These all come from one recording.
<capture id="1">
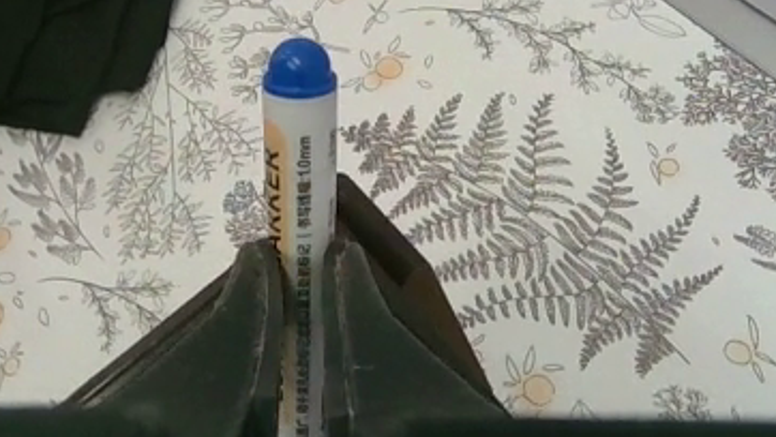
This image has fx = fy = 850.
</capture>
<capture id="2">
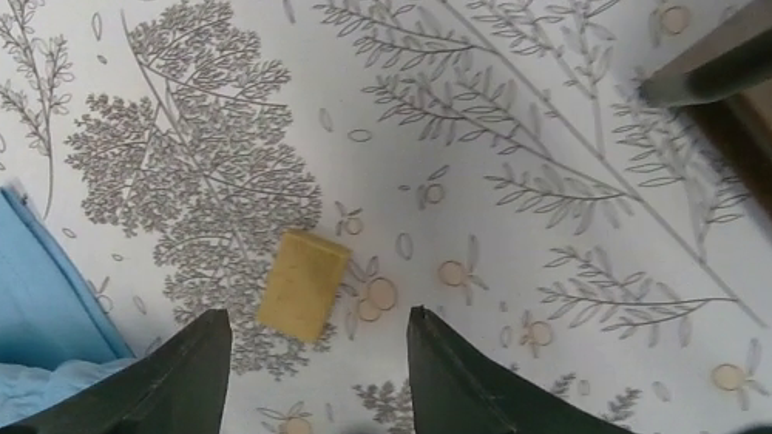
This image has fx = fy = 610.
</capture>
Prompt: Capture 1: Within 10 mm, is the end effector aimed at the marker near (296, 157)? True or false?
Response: False.

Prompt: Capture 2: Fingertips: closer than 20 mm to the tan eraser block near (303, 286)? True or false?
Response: False.

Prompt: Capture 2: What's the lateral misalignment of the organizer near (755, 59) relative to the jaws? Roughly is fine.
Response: 88 mm to the right, roughly.

